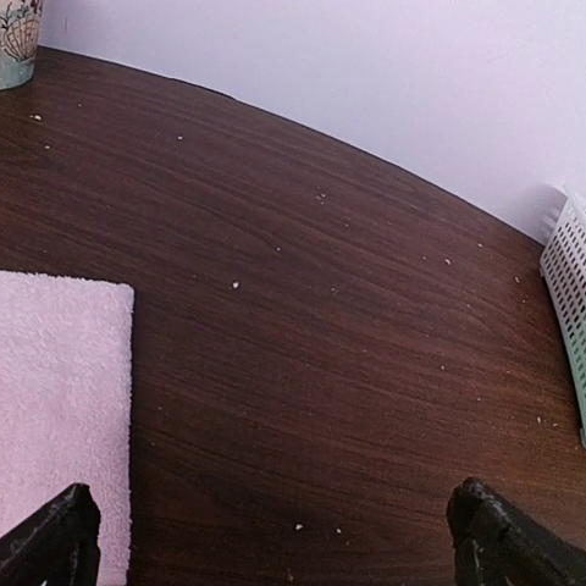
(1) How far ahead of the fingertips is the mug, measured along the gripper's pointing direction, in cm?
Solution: In the pointing direction, the distance still to close between the jaws and the mug is 29.3 cm.
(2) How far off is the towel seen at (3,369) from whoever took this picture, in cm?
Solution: The towel seen at (3,369) lies at roughly 16.2 cm from the camera.
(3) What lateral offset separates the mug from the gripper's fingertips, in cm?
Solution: Lining my fingers up with the mug takes a sideways move of 25.7 cm to the left.
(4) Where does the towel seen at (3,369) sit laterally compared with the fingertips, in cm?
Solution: I need to move sideways to line up with the towel seen at (3,369), and the move is 12.4 cm to the left.
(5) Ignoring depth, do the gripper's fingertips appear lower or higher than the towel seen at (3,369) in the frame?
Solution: In the frame, the gripper's fingertips appear lower than the towel seen at (3,369).
